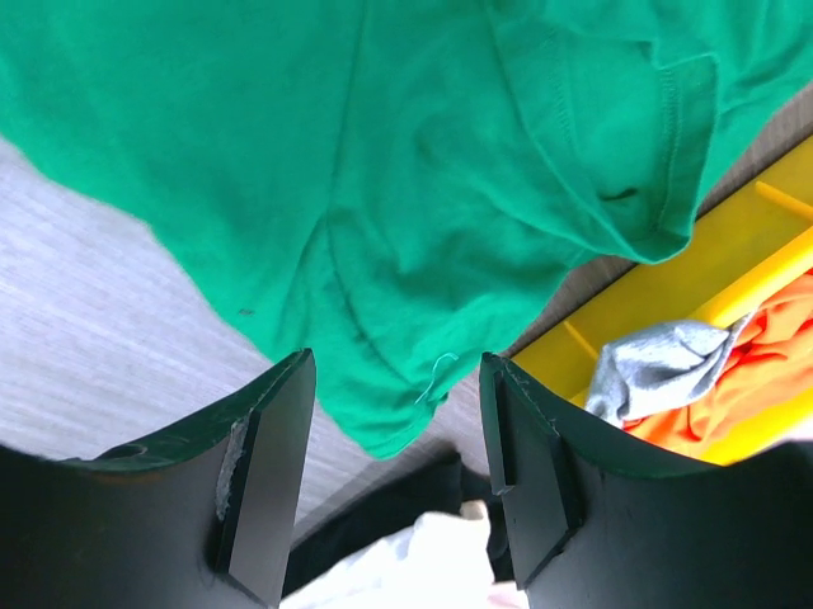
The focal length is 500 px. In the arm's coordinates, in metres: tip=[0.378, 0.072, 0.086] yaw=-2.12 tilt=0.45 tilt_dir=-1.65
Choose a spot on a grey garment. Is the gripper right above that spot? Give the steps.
Grey garment: pixel (658, 368)
Spot straight below the gripper: (343, 267)
Offset right in the image: about 0.125 m
Offset up in the image: about -0.053 m
Image right, in the arm's axes = (cos(yaw), sin(yaw)) = (cos(-2.12), sin(-2.12)) = (-0.522, -0.853)
Image up, in the arm's axes = (-sin(yaw), cos(yaw)) = (0.853, -0.522)
Move = offset right * image right + offset up * image up = 0.125 * (-0.522, -0.853) + (-0.053) * (0.853, -0.522) = (-0.110, -0.079) m
Goal = tip + move = (0.378, 0.072) + (-0.110, -0.079) = (0.268, -0.007) m
Distance to move = sqrt((-0.110)^2 + (-0.079)^2) = 0.135 m
Lined up (within 0.02 m)? 0.135 >= 0.02, so no
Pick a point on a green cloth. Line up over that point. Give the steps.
Green cloth: pixel (379, 178)
Spot straight below the gripper: (343, 267)
Offset right in the image: about 0.017 m
Offset up in the image: about 0.032 m
Image right, in the arm's axes = (cos(yaw), sin(yaw)) = (cos(-2.12), sin(-2.12)) = (-0.522, -0.853)
Image up, in the arm's axes = (-sin(yaw), cos(yaw)) = (0.853, -0.522)
Move = offset right * image right + offset up * image up = 0.017 * (-0.522, -0.853) + 0.032 * (0.853, -0.522) = (0.018, -0.031) m
Goal = tip + move = (0.378, 0.072) + (0.018, -0.031) = (0.396, 0.041) m
Distance to move = sqrt(0.018^2 + (-0.031)^2) = 0.036 m
Lined up already (within 0.02 m)? 0.036 >= 0.02, so no
